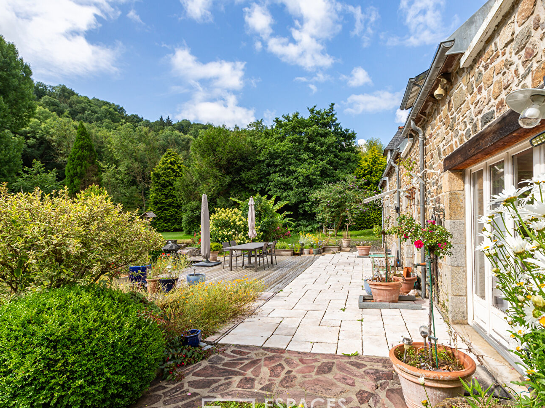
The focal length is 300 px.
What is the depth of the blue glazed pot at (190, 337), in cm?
345.9
